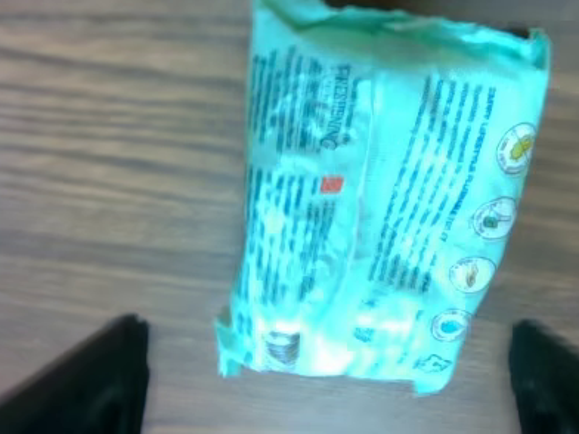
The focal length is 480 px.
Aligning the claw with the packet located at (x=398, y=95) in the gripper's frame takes 1.1 centimetres right and 4.4 centimetres up.
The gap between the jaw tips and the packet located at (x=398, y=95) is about 5.1 centimetres.
